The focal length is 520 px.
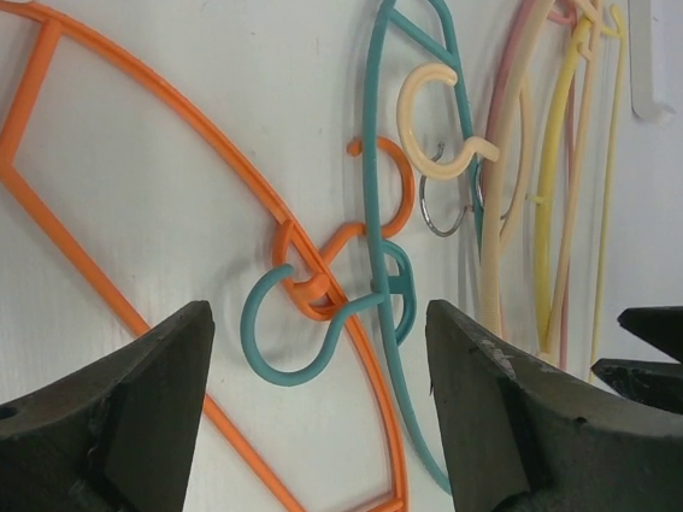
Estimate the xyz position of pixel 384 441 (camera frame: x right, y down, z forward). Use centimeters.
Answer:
(2.6, 11.1, 31.4)

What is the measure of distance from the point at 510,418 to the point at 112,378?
0.219 feet

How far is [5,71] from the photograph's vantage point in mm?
184

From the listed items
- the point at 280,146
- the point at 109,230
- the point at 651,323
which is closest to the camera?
the point at 109,230

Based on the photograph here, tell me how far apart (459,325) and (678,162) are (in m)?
0.582

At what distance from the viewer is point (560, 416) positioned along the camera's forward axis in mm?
72

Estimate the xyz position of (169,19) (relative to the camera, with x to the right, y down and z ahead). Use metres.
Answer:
(-0.075, -0.103, 0.222)

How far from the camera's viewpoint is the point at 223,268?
0.797ft

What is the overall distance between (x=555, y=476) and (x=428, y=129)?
11.02 inches

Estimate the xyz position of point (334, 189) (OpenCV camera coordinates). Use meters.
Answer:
(-0.004, -0.036, 0.282)

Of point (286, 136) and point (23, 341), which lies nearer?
point (23, 341)

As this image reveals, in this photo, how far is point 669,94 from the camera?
0.553 m

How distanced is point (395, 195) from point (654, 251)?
373 millimetres

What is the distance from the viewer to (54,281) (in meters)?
0.198

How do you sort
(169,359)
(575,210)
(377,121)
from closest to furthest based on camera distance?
(169,359) → (377,121) → (575,210)

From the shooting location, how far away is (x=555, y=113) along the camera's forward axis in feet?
1.318

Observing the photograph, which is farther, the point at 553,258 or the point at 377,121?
the point at 553,258

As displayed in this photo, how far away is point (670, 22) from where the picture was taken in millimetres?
550

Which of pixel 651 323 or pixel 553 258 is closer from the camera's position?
pixel 651 323

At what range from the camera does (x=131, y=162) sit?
8.45 inches

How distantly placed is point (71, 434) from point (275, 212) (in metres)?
0.194

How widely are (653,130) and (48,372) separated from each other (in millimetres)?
570

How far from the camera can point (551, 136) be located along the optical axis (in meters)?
0.400
